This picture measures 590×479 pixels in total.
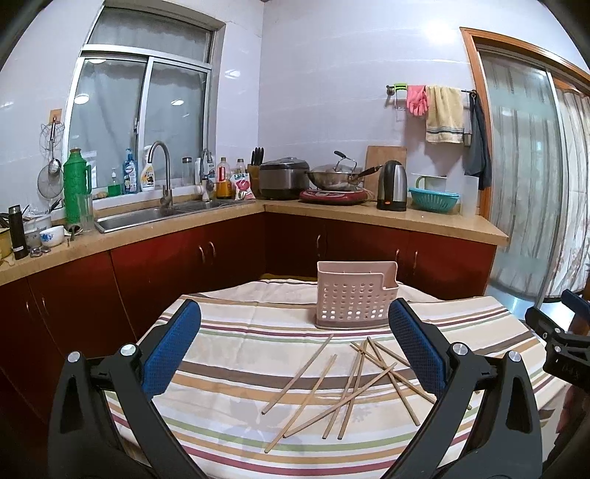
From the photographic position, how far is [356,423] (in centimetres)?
24.9

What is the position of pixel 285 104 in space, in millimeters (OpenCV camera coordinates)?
(-82, -1073, 1608)

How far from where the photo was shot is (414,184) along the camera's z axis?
1082mm

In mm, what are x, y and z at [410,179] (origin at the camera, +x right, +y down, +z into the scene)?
(634, -321, 1114)

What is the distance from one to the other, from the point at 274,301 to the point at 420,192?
0.866 metres

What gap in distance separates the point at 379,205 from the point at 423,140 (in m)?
0.589

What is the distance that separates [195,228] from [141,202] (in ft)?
1.941

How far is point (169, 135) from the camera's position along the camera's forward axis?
1.338 meters

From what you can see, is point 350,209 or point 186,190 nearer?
point 350,209

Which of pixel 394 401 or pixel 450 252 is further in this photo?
pixel 450 252

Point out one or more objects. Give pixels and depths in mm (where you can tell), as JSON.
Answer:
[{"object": "striped tablecloth", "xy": [229, 369], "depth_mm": 364}, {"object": "pale pink perforated utensil holder", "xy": [356, 295], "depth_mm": 461}, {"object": "sink", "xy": [148, 217]}]

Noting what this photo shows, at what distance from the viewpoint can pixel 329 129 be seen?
146.3 centimetres

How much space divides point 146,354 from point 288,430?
0.303 m

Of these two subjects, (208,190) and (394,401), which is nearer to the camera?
(394,401)

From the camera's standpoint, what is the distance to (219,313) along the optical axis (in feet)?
1.780

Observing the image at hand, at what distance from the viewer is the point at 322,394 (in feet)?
1.028

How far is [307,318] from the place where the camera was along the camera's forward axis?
1.749 feet

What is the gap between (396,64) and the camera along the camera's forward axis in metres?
1.063
